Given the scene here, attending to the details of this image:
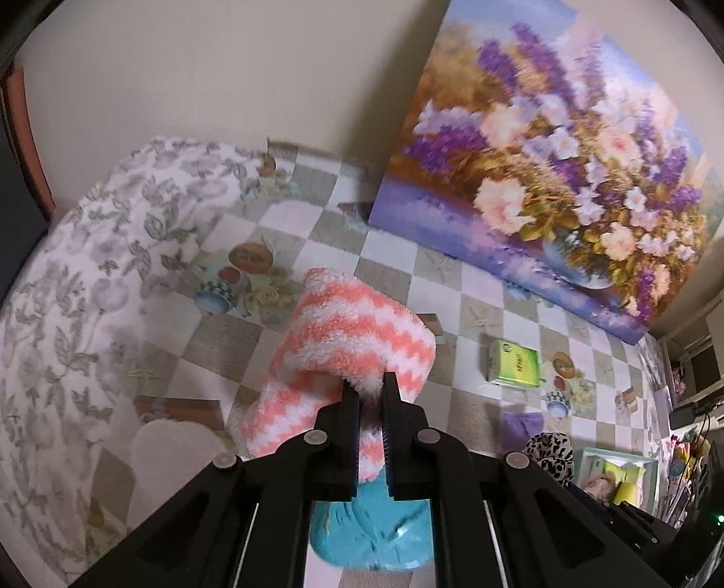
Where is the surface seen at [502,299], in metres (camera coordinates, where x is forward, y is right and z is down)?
(0.365, 0.193, 0.006)

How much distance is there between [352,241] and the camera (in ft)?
1.179

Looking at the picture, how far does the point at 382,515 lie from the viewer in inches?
5.25

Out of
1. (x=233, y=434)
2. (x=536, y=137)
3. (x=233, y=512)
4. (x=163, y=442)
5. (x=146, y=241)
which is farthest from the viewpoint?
(x=146, y=241)

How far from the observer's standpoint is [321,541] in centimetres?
12.0

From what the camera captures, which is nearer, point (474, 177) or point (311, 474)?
point (311, 474)

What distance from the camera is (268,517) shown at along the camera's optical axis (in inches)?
1.79

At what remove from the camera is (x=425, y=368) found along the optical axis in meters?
0.137

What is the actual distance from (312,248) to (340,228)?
0.170ft

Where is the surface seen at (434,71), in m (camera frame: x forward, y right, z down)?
(0.241, 0.078, -0.246)

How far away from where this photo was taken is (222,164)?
391 millimetres

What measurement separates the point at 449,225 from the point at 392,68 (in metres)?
0.233

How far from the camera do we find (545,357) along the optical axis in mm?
331

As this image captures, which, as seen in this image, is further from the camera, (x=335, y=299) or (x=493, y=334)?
(x=493, y=334)

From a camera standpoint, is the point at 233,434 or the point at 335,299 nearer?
the point at 335,299

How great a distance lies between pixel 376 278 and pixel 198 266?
0.208 meters

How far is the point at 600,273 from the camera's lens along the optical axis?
1.107 ft

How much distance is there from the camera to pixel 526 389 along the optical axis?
0.300 metres

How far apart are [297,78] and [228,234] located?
250mm

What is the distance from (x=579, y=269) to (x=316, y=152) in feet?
1.382

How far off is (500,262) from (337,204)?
242 millimetres

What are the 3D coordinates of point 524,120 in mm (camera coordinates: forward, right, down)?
(250, 185, -202)

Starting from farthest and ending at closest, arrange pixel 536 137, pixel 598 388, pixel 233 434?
pixel 598 388, pixel 536 137, pixel 233 434
